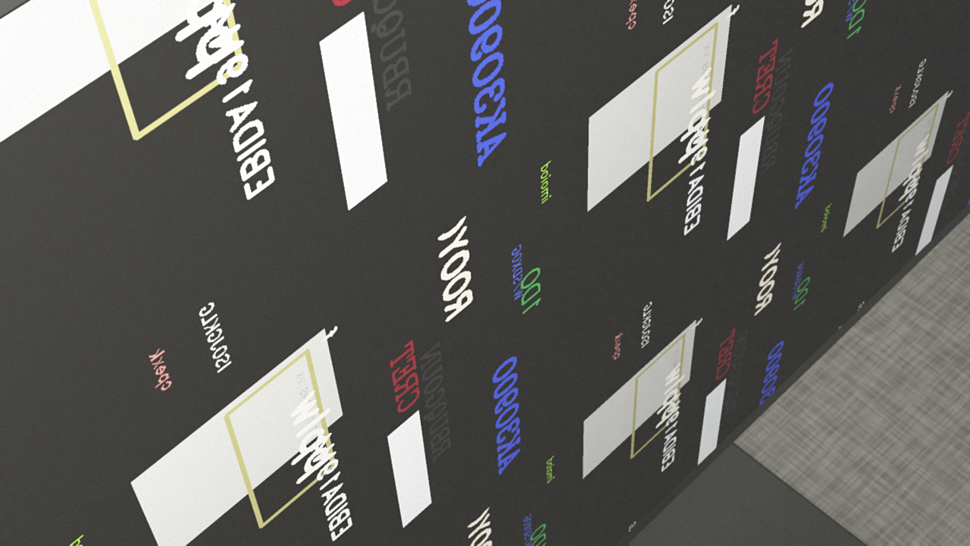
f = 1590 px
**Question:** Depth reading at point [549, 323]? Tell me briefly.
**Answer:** Depth: 41.4 cm.

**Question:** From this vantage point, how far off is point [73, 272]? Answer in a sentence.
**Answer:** The camera is 26.5 cm from point [73, 272].

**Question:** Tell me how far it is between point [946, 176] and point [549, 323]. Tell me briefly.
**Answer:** roughly 25.1 cm

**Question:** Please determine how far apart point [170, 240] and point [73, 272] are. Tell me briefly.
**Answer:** About 2.0 cm apart.

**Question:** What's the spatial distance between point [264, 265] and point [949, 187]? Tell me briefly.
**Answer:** About 38.2 cm, straight-line.

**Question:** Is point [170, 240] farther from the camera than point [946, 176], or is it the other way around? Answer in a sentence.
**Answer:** Point [946, 176] lies farther out.

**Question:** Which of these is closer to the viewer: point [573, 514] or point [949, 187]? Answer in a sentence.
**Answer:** Point [573, 514] is the nearer one.

